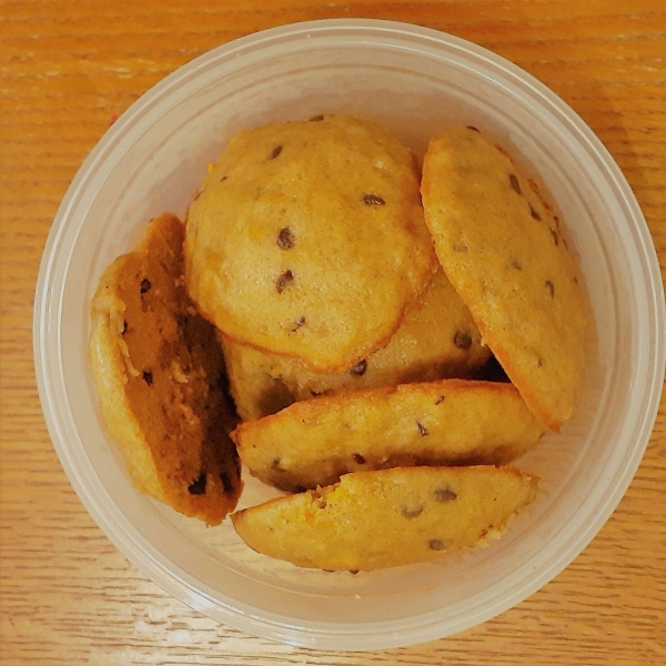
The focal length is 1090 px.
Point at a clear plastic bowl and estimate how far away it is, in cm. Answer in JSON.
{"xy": [416, 109], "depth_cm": 28.8}
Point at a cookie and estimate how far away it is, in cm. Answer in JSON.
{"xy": [163, 379], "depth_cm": 26.0}
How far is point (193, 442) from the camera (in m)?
0.27
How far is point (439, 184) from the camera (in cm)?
24.0
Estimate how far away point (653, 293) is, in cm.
26.8
